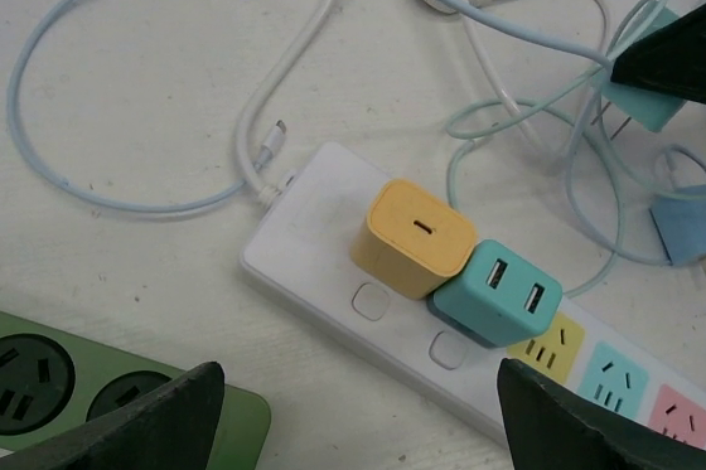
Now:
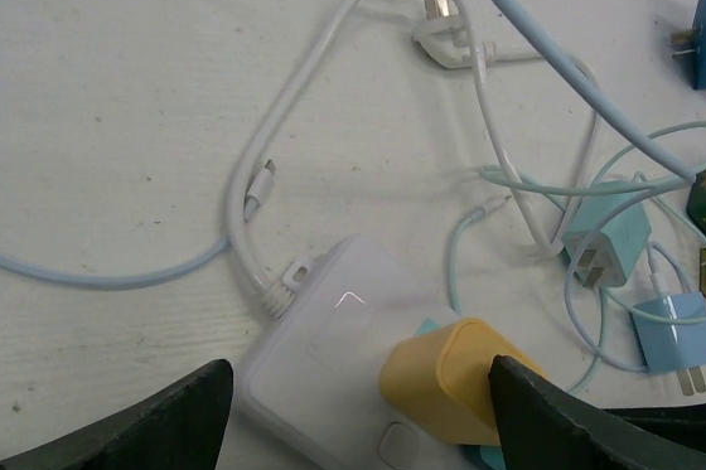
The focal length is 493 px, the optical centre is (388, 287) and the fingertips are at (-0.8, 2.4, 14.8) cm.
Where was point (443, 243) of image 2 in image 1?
[451, 164]
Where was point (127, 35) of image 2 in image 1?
[185, 33]
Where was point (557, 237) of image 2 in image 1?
[566, 147]
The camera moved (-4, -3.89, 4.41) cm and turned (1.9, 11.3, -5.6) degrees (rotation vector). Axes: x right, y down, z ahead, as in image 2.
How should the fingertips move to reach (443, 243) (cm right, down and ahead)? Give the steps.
In image 1: (451, 164)
Lens distortion: small
Corrected for the turn = (451, 164) rotated by (-1.9, -11.3, 5.6) degrees = (364, 184)
Disparity in x = 364 - 443 = -79 px
Pixels from centre = 364 - 388 = -24 px
Depth = (focal length × move right - pixels from centre × move ahead) / disparity = (493 × (-4) - (-24) × 4.41) / (-79) = (-1972 - (-105.84)) / (-79) = -1866.16 / (-79) = 23.6 cm
Right of the camera = (x - centre x) × depth / focal length = (443 - 388) × 23.6 / 493 = 2.6 cm
Down from the camera = (y - centre y) × depth / focal length = (243 - 287) × 23.6 / 493 = -2.1 cm
Offset = (right, down, depth) - fingertips = (2.6, -2.1, 23.6) - (-0.8, 2.4, 14.8) = (3.4, -4.5, 8.8) cm
Between the fingers? no
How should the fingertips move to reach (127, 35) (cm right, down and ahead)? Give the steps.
In image 1: (185, 33)
Lens distortion: small
Corrected for the turn = (185, 33) rotated by (-1.9, -11.3, 5.6) degrees = (94, 3)
Disparity in x = 94 - 127 = -33 px
Pixels from centre = 94 - 388 = -294 px
Depth = (focal length × move right - pixels from centre × move ahead) / disparity = (493 × (-4) - (-294) × 4.41) / (-33) = (-1972 - (-1296.54)) / (-33) = -675.46 / (-33) = 20.5 cm
Right of the camera ≈ -11.0 cm
Down from the camera ≈ -10.6 cm
Offset = (right, down, depth) - fingertips = (-11.0, -10.6, 20.5) - (-0.8, 2.4, 14.8) = (-10.2, -13.0, 5.7) cm
Between the fingers? no
